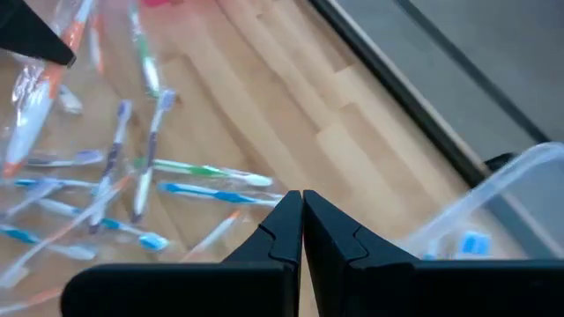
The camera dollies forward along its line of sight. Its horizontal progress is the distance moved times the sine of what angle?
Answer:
about 20 deg
